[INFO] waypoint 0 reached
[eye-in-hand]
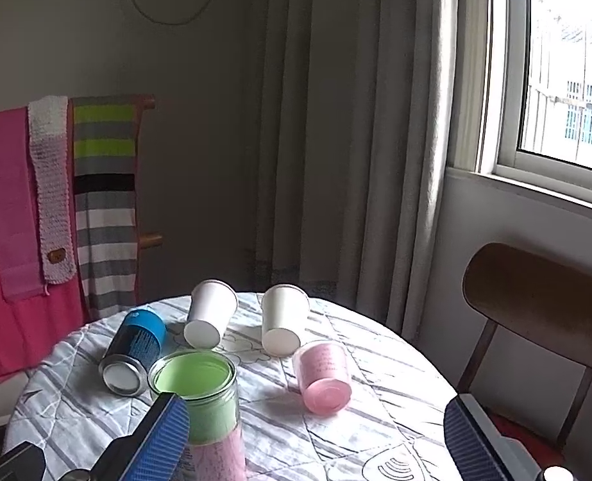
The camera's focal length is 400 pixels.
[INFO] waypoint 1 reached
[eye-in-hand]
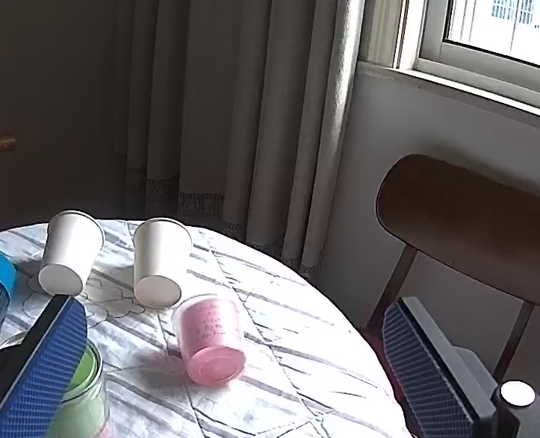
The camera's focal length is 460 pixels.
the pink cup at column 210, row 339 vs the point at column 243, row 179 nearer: pink cup at column 210, row 339
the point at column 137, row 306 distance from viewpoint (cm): 47.7
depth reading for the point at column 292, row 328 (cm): 48.2
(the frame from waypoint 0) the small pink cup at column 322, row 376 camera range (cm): 38.8
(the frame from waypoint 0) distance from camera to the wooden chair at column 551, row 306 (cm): 68.1
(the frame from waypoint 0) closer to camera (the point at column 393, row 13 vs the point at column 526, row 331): point at column 526, row 331
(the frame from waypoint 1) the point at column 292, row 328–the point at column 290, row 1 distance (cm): 67.3
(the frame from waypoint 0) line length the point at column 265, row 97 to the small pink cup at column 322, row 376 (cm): 114.0
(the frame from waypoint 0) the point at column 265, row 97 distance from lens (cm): 132.2
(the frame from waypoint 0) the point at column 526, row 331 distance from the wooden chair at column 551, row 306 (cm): 8.2
